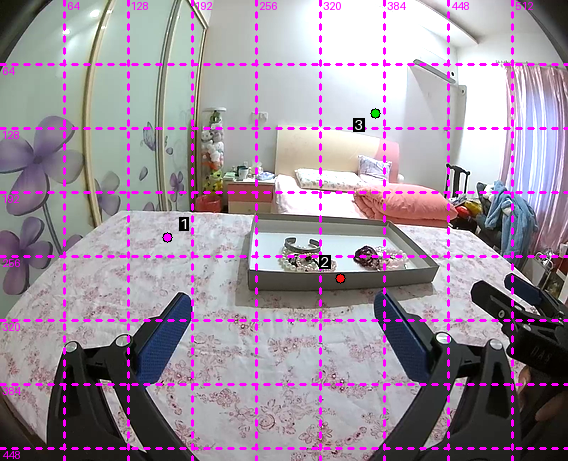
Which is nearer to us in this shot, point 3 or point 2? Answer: point 2
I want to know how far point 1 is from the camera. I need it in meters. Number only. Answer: 0.4
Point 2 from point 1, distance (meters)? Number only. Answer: 0.3
